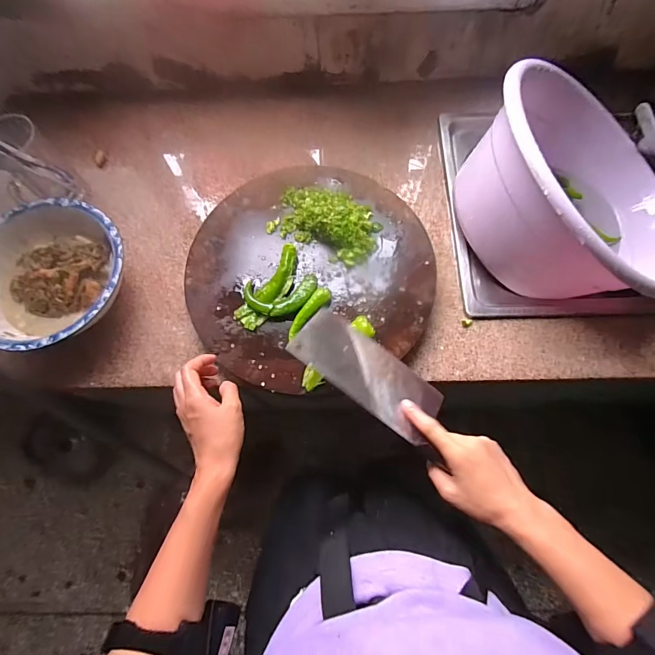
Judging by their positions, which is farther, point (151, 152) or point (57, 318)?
point (151, 152)

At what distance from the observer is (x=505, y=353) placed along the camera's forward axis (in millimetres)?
551

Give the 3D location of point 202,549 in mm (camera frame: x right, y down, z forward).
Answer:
(-117, 208, 354)

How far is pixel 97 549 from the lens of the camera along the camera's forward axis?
114.2 cm

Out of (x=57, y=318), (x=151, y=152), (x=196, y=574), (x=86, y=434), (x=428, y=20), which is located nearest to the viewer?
(x=196, y=574)

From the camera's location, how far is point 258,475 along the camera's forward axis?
88.3cm

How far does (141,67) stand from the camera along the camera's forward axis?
690 millimetres

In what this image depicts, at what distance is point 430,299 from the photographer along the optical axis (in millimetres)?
545

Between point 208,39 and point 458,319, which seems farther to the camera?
point 208,39

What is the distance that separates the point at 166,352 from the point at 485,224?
0.502 m

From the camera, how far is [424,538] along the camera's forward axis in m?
0.386

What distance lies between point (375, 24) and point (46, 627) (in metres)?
1.649

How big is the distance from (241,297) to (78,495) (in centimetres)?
100.7

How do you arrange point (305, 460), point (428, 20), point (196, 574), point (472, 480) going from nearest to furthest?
point (196, 574) → point (472, 480) → point (428, 20) → point (305, 460)

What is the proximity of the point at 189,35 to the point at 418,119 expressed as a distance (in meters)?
0.418

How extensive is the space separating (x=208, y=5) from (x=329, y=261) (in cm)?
45.7

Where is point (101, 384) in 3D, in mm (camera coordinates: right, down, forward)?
(-323, 81, 541)

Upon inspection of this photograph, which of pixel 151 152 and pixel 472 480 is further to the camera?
pixel 151 152

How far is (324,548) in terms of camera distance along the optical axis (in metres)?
0.393

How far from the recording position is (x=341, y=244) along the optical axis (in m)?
0.554

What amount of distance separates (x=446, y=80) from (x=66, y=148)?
71.1 cm

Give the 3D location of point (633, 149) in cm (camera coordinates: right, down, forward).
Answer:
(49.9, -29.1, 61.6)

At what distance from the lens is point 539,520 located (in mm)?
364
